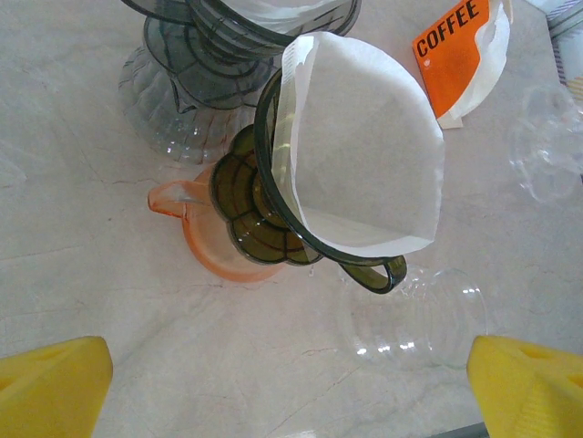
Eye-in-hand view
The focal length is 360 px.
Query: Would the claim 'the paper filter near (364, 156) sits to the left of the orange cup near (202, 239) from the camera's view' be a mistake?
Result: yes
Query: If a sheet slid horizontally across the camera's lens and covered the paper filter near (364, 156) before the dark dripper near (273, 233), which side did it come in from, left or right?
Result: right
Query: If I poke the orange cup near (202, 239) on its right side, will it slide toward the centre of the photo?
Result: no
